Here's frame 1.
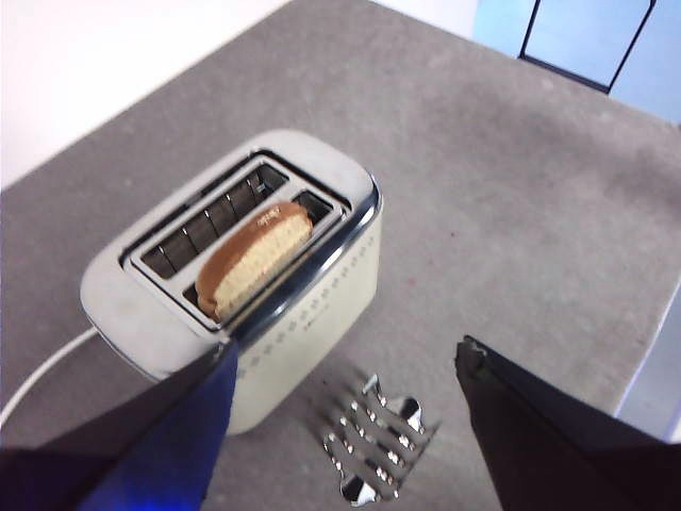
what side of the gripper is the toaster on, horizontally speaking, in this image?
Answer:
Left.
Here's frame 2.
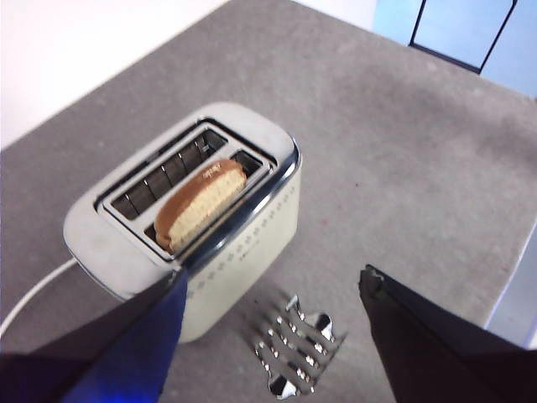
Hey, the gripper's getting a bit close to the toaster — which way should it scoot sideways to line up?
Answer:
Left.
